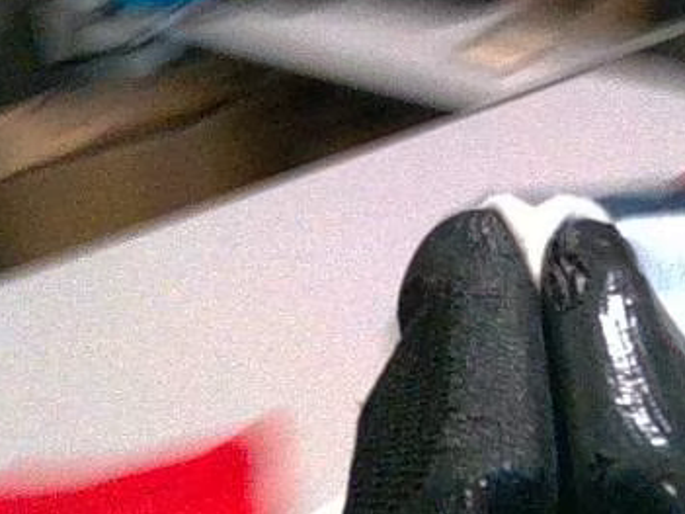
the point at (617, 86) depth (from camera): 843 mm
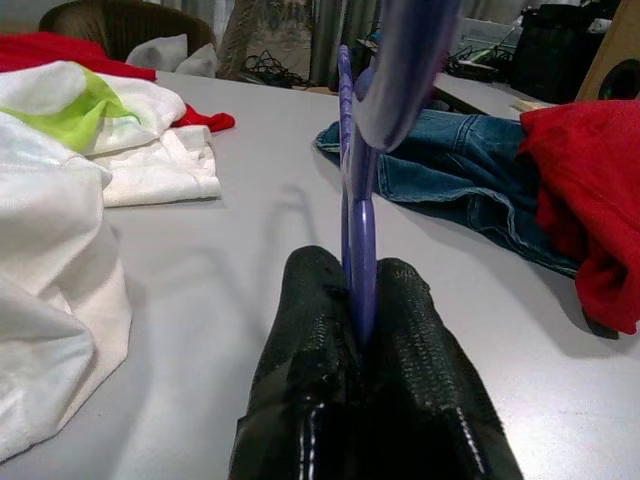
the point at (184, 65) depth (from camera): 1239 mm
